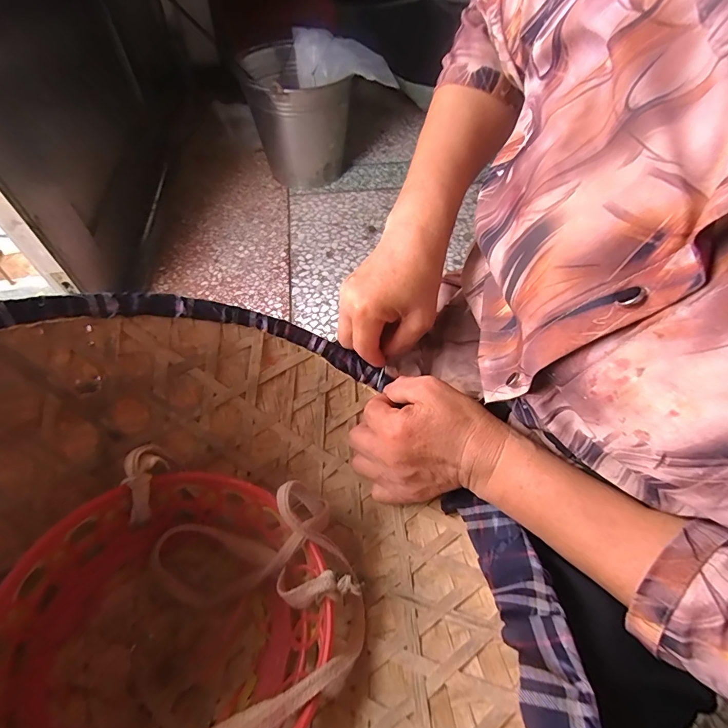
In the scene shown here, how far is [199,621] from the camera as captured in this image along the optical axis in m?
0.305

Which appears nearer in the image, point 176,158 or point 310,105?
point 310,105

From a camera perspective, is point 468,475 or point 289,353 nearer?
point 468,475

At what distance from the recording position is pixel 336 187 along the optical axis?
1.240m

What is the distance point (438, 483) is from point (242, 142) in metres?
1.353

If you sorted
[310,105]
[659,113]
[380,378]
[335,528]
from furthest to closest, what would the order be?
[310,105] > [380,378] > [335,528] > [659,113]

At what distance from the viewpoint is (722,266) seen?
161 millimetres

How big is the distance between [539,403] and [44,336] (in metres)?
0.329

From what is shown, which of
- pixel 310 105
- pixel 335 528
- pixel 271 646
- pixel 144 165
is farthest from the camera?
pixel 144 165

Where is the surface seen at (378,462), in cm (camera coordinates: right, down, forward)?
(1.1, 7.6, 30.5)

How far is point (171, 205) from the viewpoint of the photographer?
1204mm

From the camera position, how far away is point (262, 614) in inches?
11.75

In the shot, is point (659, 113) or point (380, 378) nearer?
point (659, 113)

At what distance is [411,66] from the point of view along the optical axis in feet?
5.901

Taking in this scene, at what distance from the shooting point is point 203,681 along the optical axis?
0.280m

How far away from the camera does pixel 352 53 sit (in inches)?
42.13

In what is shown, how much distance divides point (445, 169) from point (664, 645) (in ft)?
1.099

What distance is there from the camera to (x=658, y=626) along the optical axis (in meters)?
0.212

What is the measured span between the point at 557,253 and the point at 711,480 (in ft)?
0.398

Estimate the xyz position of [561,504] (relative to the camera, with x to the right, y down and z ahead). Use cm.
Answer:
(12.4, 8.8, 24.8)

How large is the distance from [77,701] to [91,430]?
16.2 centimetres

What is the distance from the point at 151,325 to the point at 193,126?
1359 millimetres

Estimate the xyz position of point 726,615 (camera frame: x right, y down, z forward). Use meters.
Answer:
(0.178, 0.124, 0.194)
